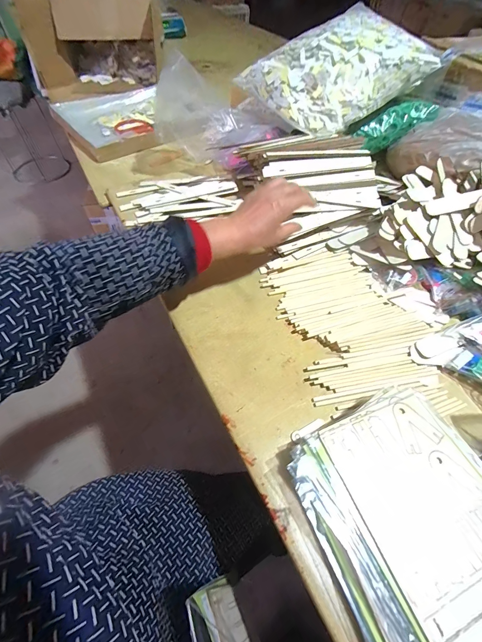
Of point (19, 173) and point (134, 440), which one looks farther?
point (19, 173)

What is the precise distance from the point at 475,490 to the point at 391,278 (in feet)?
0.995

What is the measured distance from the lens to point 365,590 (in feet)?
0.825

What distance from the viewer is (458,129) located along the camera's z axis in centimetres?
59.8

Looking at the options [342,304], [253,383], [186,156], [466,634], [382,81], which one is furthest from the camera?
[186,156]

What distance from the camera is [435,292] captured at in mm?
483

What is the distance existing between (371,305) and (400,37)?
1.854 ft

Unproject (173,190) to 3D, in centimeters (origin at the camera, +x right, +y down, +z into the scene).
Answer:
(-13.9, -26.7, 60.0)

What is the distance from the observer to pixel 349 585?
259 millimetres

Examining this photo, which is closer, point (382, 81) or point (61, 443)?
point (382, 81)

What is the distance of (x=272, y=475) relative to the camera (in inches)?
12.77

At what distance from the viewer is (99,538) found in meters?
0.366

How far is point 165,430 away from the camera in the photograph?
3.409 feet

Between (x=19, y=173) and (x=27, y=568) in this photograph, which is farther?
(x=19, y=173)

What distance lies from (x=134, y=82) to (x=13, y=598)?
4.229 feet

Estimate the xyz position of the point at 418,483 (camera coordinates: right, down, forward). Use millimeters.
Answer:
(170, 156, 285)

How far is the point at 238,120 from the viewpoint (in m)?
0.659

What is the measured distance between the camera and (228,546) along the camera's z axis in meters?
0.441

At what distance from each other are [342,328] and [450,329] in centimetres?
15.2

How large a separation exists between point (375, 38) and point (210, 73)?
0.806 metres

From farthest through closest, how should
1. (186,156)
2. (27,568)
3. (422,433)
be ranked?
(186,156), (422,433), (27,568)

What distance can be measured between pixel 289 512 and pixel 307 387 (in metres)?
0.141

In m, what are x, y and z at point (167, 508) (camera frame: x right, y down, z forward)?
(-0.106, 0.270, 0.428)
